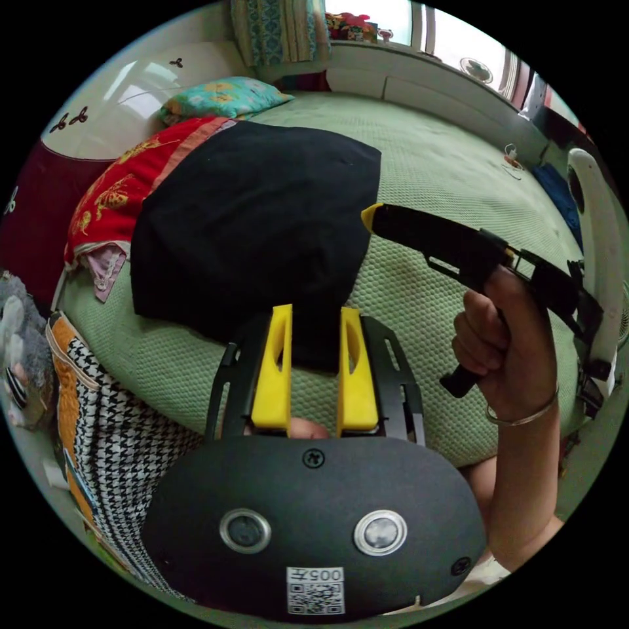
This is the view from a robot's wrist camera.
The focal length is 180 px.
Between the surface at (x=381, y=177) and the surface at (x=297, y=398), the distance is 0.37 metres.
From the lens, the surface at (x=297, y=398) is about 0.19 metres away.
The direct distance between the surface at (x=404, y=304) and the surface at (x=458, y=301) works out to 0.08 metres.
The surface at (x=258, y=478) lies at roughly 0.04 metres from the camera.
